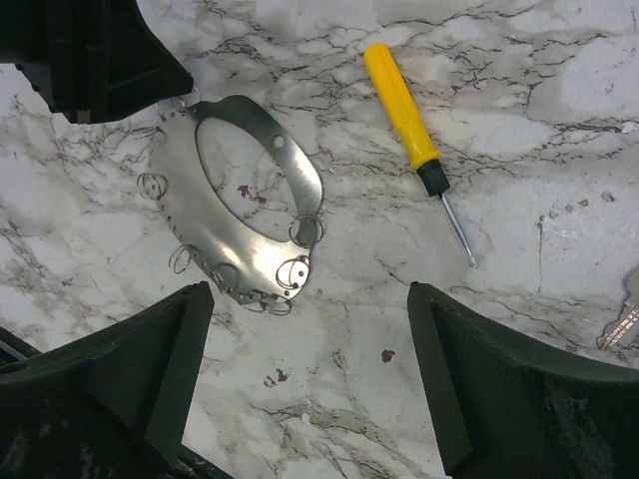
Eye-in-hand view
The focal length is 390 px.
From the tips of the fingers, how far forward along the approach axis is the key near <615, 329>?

1.7 cm

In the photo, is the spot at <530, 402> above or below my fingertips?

below

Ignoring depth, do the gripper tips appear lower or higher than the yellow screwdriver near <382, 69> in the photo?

lower

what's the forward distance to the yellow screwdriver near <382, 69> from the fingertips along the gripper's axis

14.8 cm

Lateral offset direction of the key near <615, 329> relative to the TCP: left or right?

right

